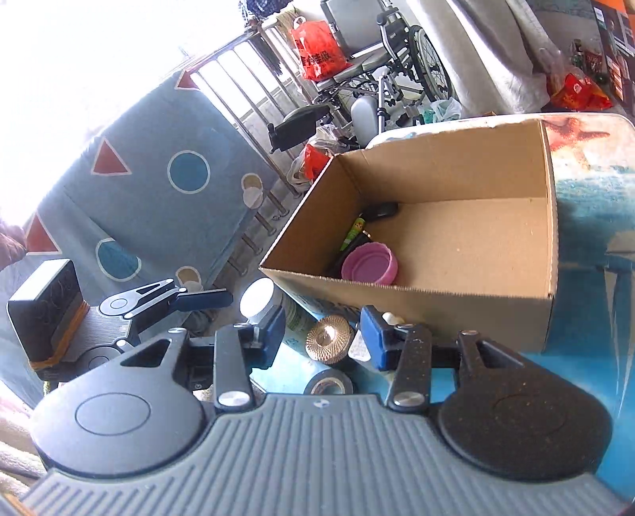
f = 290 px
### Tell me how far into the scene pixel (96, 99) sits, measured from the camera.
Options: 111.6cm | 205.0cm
111.6cm

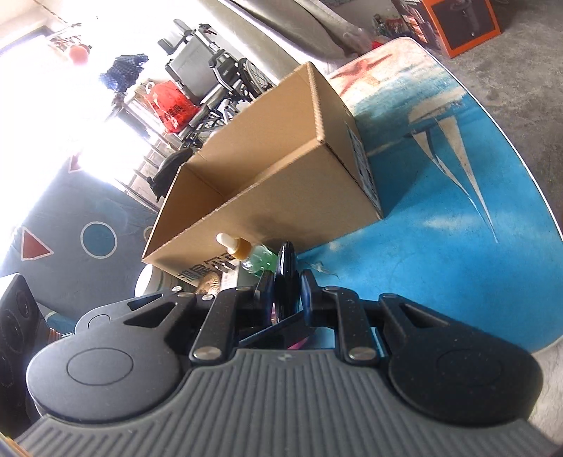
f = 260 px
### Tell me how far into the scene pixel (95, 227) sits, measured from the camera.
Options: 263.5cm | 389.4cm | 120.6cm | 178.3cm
120.6cm

